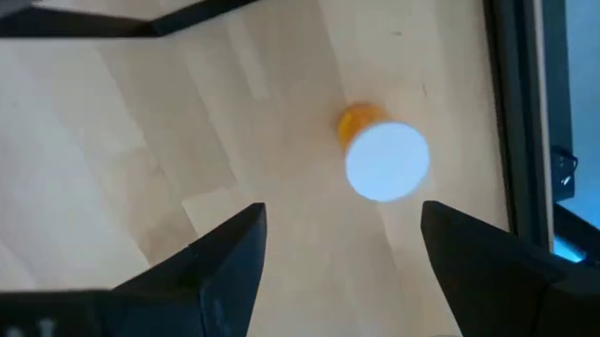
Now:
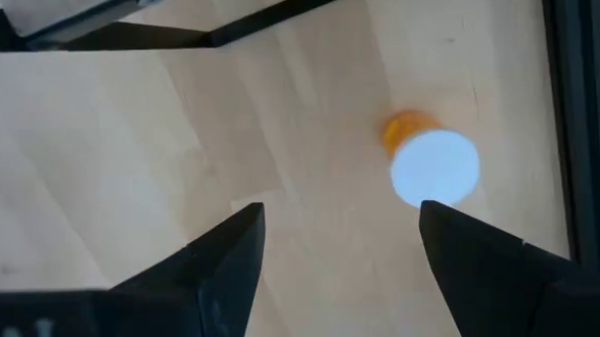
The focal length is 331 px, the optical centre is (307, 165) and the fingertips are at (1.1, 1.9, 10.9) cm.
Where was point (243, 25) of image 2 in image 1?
[189, 14]
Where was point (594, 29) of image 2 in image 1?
[527, 28]
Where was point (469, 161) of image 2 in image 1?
[419, 153]
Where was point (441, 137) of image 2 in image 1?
[391, 129]
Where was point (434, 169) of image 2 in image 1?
[386, 161]
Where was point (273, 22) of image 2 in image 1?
[221, 12]
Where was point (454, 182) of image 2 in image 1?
[407, 173]
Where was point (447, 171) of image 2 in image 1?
[399, 162]
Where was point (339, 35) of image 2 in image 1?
[291, 27]
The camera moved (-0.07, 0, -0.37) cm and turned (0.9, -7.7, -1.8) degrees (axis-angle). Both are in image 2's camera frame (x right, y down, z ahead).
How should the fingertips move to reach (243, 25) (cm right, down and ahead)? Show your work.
In image 1: (189, 14)
Lens distortion: small
Without the rotation = (189, 14) rotated by (-0.9, 7.7, 1.8) degrees = (242, 23)
Disparity in y = 23 − 25 = -2 px, too small to triangulate
Depth ≈ 20.9 cm
Right of the camera = (x − centre x) × depth / focal length = (243 − 307) × 20.9 / 331 = -4.0 cm
Down from the camera = (y − centre y) × depth / focal length = (25 − 165) × 20.9 / 331 = -8.8 cm
From the fingertips = (right, down, depth) − fingertips = (-4.0, -8.8, 20.9) − (1.1, 1.9, 10.9) = (-5.1, -10.7, 10.0) cm
If I closed now, would that point be between the fingertips? no
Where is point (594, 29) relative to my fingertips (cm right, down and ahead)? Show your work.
In image 1: (527, 28)
Lens distortion: small
Without the rotation = (527, 28) rotated by (-0.9, 7.7, 1.8) degrees = (601, 28)
Disparity in x = 601 − 594 = 7 px, too small to triangulate
Depth ≈ 18.5 cm
Right of the camera ≈ 16.2 cm
Down from the camera ≈ -7.7 cm
From the fingertips = (right, down, depth) − fingertips = (16.2, -7.7, 18.5) − (1.1, 1.9, 10.9) = (15.1, -9.6, 7.6) cm
If I closed now, would that point be between the fingertips? no
